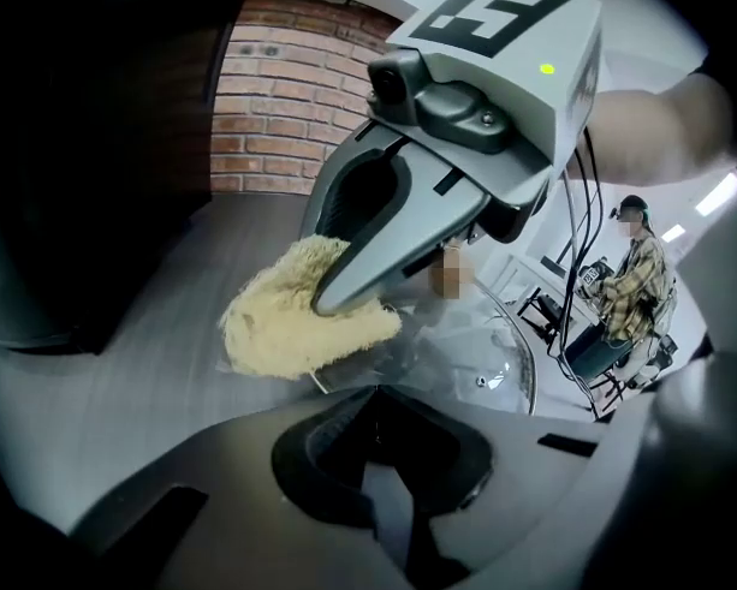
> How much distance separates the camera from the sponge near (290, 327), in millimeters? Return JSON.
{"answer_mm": 98}
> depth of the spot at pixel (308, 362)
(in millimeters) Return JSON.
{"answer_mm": 98}
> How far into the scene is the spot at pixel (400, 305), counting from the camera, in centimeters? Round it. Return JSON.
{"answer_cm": 21}
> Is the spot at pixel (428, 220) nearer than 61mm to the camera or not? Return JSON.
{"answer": false}
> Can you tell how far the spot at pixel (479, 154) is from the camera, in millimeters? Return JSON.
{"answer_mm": 69}
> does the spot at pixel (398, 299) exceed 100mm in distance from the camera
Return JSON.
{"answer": true}
